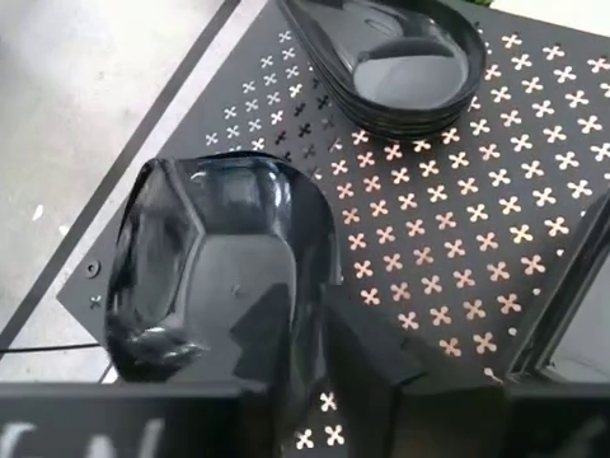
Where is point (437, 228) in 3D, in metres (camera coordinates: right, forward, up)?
(0.048, 0.153, 0.000)

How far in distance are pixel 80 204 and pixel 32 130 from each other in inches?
19.27

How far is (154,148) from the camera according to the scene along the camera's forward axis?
1417 millimetres

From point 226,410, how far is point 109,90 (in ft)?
5.909

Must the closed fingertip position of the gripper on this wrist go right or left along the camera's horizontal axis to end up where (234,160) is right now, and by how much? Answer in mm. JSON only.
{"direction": "left", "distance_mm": 26}

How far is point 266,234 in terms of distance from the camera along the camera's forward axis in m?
0.141

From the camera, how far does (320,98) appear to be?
18.3 cm

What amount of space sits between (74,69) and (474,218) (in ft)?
6.402

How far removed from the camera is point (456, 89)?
0.479ft

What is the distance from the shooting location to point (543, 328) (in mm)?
127

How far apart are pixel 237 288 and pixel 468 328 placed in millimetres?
78

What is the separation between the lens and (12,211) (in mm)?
1504

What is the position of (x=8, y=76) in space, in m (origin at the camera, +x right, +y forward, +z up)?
(-1.358, 1.766, 0.697)

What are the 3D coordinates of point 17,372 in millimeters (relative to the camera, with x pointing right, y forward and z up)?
(-962, 1282, -479)

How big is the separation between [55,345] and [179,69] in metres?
1.065

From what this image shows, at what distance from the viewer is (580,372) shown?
0.123 m

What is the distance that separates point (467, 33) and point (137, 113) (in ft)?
5.073

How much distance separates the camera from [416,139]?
16.3 cm

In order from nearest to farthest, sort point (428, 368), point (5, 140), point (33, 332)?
point (428, 368) < point (33, 332) < point (5, 140)

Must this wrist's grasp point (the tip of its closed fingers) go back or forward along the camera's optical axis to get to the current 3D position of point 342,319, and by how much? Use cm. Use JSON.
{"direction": "back", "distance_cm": 2.9}

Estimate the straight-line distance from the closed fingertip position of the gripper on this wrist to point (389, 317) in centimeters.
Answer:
4.9

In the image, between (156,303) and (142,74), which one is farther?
(142,74)

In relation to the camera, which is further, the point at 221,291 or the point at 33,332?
the point at 33,332

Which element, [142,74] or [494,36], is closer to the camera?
[494,36]

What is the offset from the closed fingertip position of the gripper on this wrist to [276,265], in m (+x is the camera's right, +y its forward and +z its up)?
(-0.010, 0.026, 0.008)

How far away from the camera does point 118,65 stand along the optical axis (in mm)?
1595

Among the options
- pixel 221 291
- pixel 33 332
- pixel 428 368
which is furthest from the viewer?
pixel 33 332
